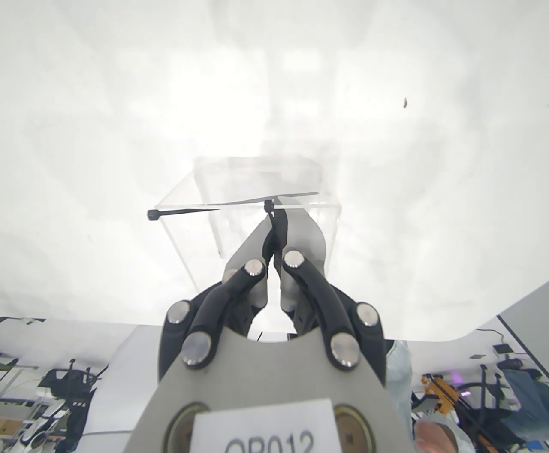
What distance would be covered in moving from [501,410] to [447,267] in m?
3.619

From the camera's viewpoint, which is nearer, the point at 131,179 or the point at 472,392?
the point at 131,179

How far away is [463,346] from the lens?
2043 mm

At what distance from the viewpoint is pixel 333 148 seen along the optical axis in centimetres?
11.3

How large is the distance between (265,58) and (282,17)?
1.5 centimetres

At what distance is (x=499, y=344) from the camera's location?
6.609 feet

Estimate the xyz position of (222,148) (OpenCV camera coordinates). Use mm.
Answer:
(-33, -41, 115)

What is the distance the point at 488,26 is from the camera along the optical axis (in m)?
0.077

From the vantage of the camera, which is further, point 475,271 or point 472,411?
point 472,411

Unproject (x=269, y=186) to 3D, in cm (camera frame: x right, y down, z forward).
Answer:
(-0.5, -2.0, 13.0)

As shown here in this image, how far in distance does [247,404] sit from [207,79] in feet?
0.413

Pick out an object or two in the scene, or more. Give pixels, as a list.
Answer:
- clear plastic box (202, 240)
- thin black zip tie (193, 211)

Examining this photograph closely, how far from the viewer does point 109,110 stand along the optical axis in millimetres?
104

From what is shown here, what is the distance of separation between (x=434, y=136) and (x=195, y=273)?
21.5 centimetres

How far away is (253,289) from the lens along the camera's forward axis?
3.27 inches

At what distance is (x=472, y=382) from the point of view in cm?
246.1

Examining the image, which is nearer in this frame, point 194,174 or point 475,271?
point 194,174

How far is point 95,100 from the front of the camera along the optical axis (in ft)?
0.331
